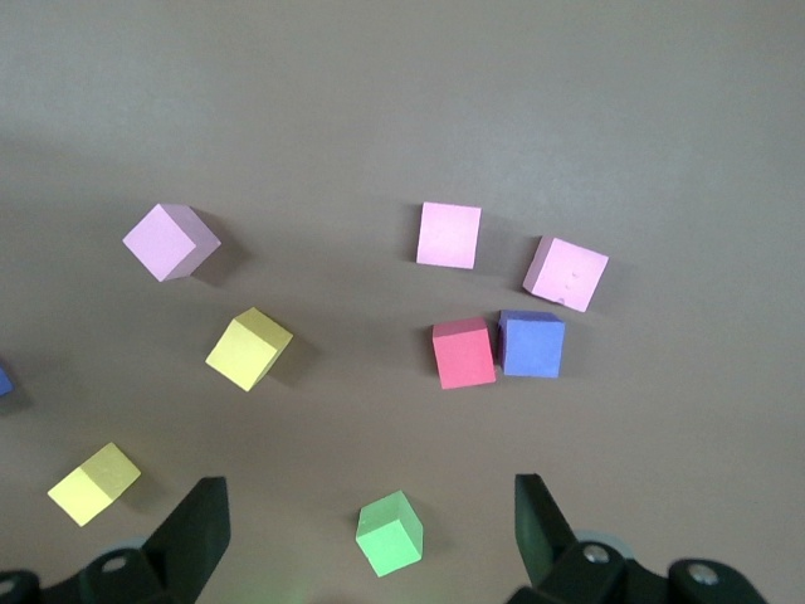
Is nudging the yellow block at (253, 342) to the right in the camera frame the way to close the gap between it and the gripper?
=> yes
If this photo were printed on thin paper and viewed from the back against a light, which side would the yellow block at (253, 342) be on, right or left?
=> right
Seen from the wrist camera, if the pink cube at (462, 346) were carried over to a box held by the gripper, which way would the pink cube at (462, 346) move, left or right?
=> left
